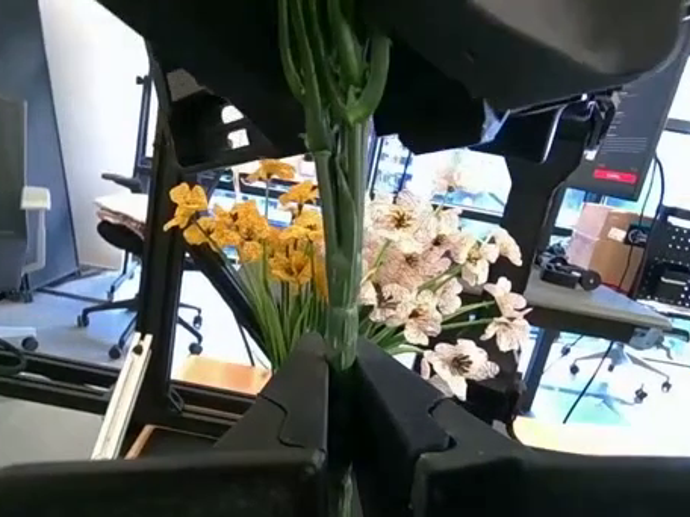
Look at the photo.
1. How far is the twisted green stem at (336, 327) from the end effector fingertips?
Roughly 1.5 centimeters.
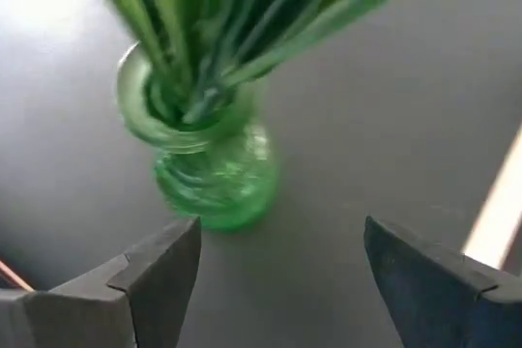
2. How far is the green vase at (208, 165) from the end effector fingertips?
Roughly 5.9 centimeters.
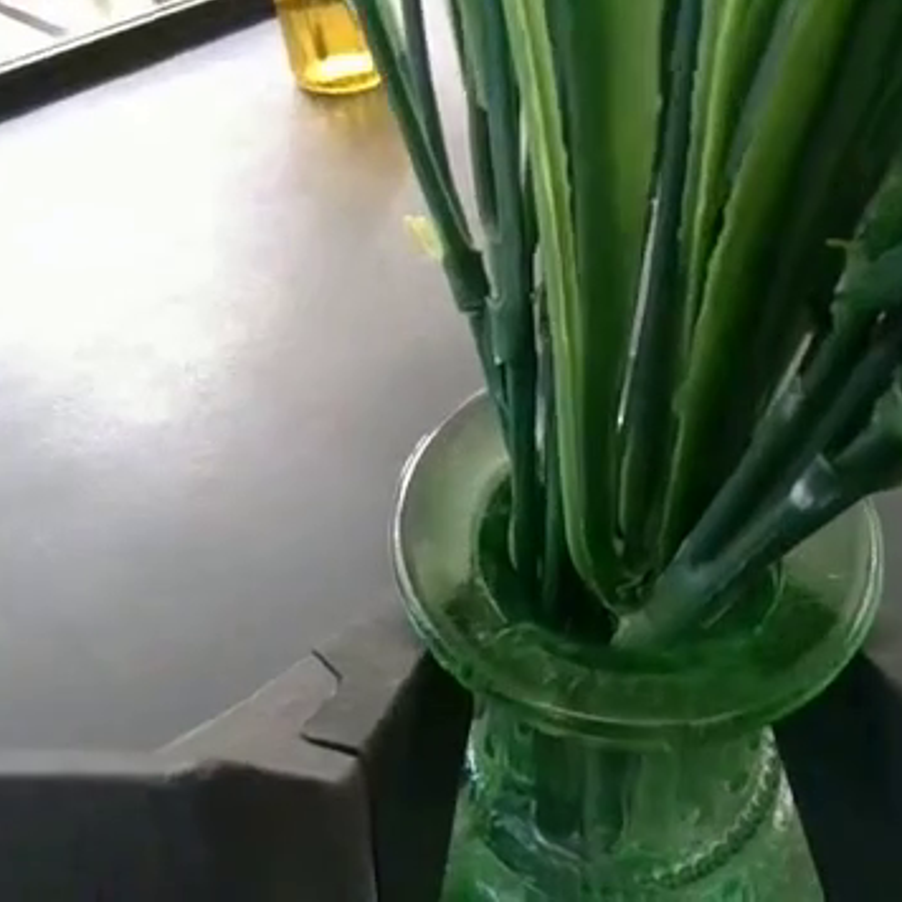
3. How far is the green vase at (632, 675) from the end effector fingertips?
Roughly 3.1 centimeters.
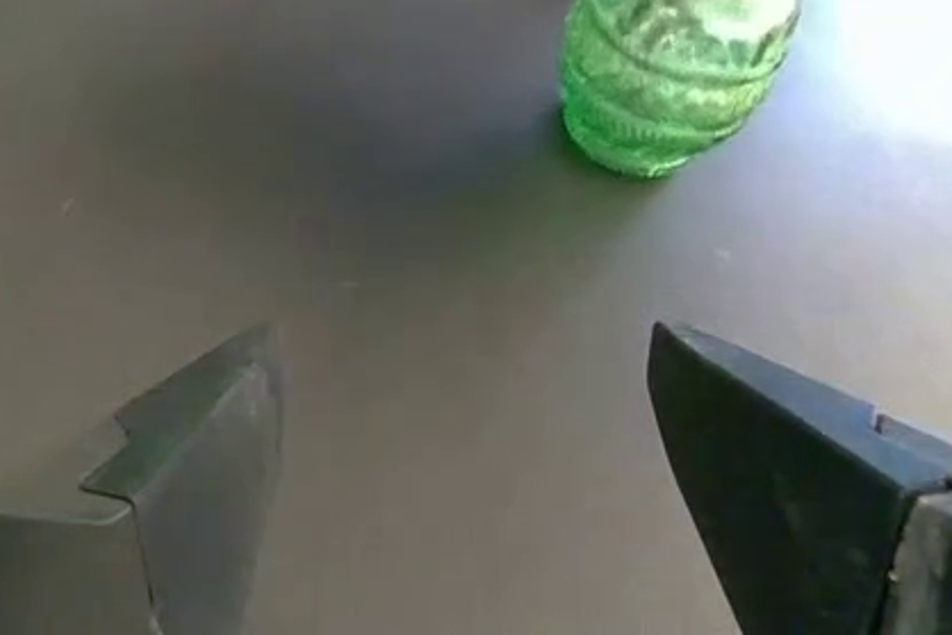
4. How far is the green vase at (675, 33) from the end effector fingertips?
Roughly 15.7 centimeters.
